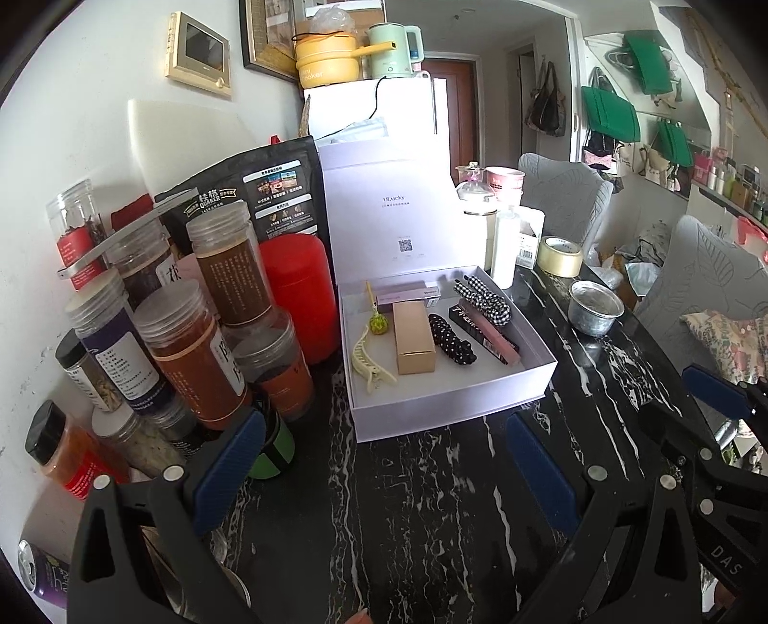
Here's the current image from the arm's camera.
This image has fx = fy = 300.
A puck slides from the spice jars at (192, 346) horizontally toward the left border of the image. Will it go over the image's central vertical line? no
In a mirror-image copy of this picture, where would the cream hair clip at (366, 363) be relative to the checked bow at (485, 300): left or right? right
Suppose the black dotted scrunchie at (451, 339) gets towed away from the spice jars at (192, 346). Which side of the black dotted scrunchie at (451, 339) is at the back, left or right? left
